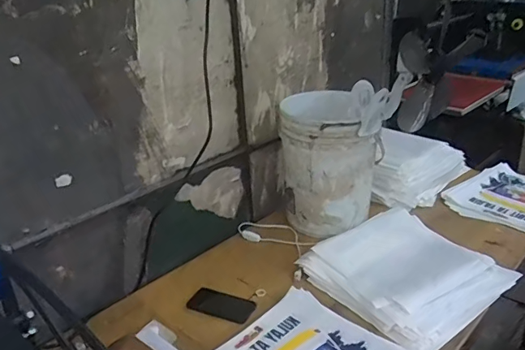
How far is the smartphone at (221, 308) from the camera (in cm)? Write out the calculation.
Edges: (191, 297), (251, 314)
Physical span across the view ~ 15.5 cm
Span in pixels = sqrt((251 - 191)**2 + (314 - 297)**2) = 62 px
Focal length ~ 470 px
Distance = focal length * physical span / span in pixels = 470 * 15.5 / 62 = 117.5 cm
